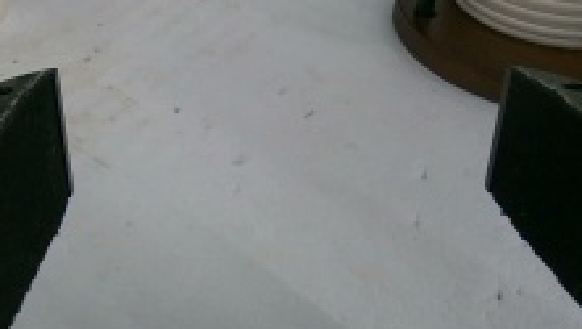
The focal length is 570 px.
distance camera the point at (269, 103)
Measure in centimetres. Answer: About 19.7 cm.
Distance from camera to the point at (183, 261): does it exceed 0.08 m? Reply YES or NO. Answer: YES.
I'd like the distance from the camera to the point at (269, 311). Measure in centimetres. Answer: About 14.1 cm.
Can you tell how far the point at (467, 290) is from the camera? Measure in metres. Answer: About 0.151 m.
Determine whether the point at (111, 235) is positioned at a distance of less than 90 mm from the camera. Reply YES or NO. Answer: NO.
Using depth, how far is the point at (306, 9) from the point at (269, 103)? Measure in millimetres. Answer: About 67 mm.
